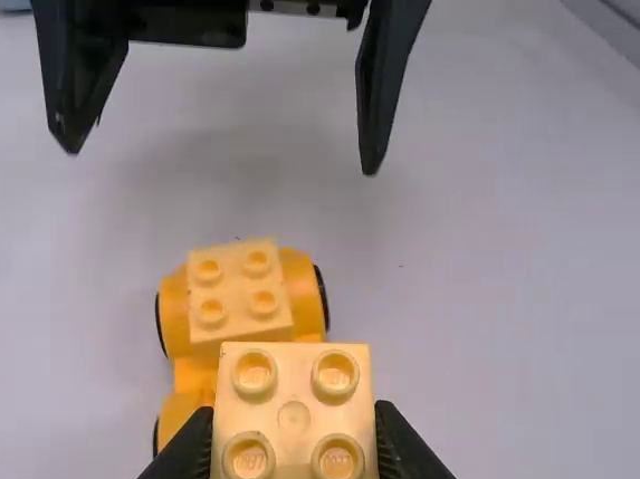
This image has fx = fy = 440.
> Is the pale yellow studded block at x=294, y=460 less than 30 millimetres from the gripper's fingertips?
yep
